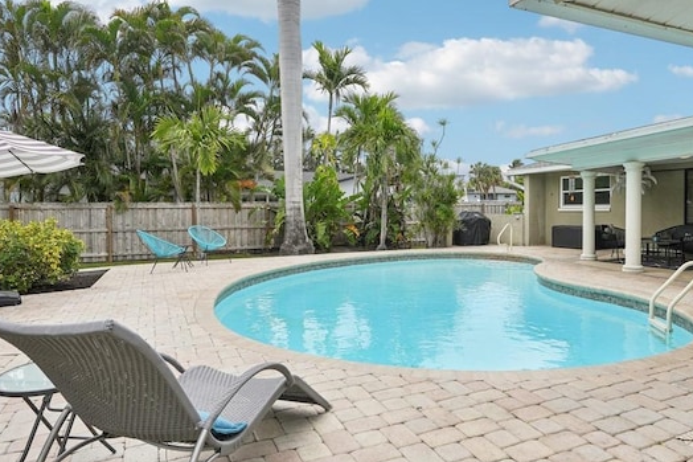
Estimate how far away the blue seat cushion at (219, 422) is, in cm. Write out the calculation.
Opposite edges: (197, 412), (246, 425)
Actual size ≈ 26.1 cm
Apparent size = √((246 - 197)² + (425 - 412)²) = 51 px
Focal length ≈ 490 px
Distance from the camera = focal length · actual size / apparent size = 490 · 26.1 / 51 = 250.8 cm
